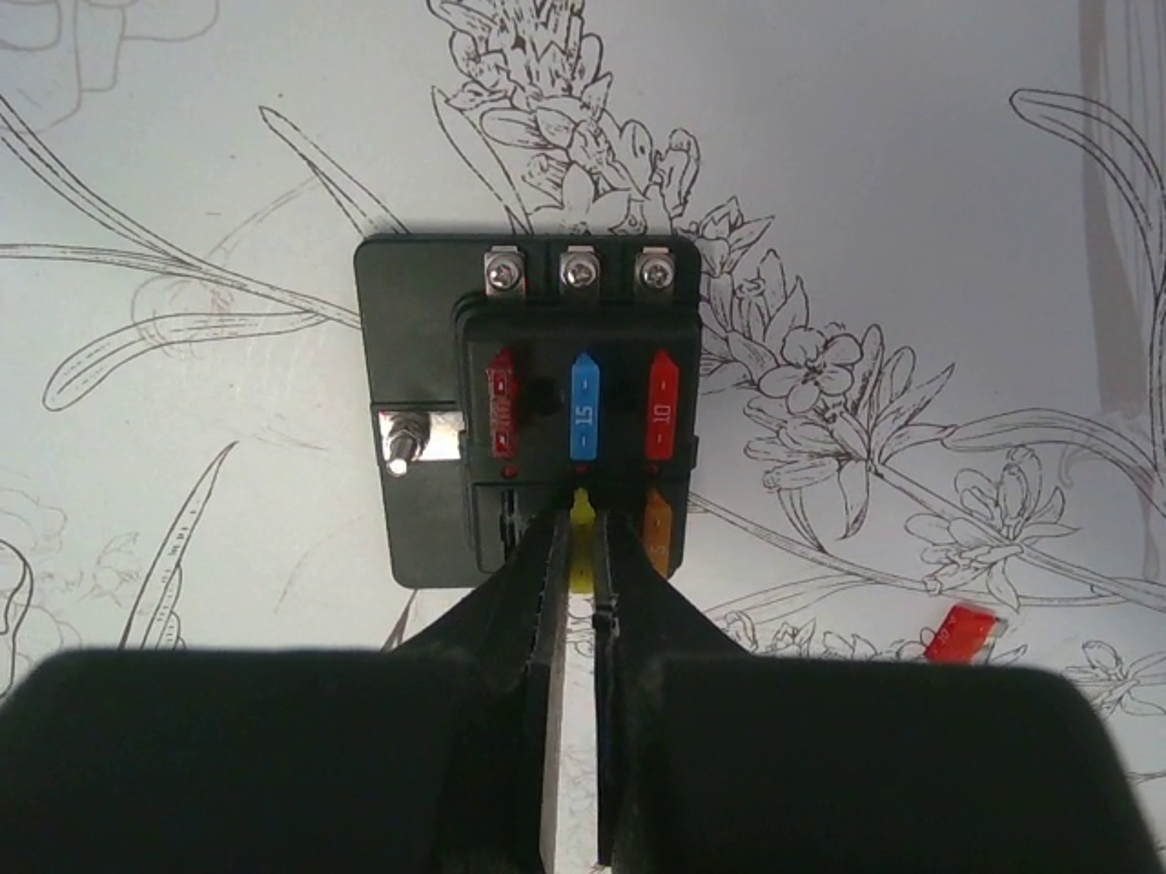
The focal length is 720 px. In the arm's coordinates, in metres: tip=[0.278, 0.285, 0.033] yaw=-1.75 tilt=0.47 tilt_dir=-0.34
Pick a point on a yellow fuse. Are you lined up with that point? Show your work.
Yellow fuse: at (583, 508)
Where the gripper would land: (557, 473)
Offset right in the image ~ 0.004 m
Offset up in the image ~ 0.005 m, ignoring height (the point only appears below the landing spot because of the viewpoint)
Image right, in the arm's axes = (cos(yaw), sin(yaw)) = (cos(-1.75), sin(-1.75)) = (-0.178, -0.984)
Image up, in the arm's axes = (-sin(yaw), cos(yaw)) = (0.984, -0.178)
Move = offset right * image right + offset up * image up = 0.004 * (-0.178, -0.984) + 0.005 * (0.984, -0.178) = (0.004, -0.005) m
Goal = tip + move = (0.278, 0.285) + (0.004, -0.005) = (0.282, 0.280) m
Length of the move = sqrt(0.004**2 + (-0.005)**2) = 0.006 m
Lined up (within 0.02 m)? 0.006 < 0.02, so yes
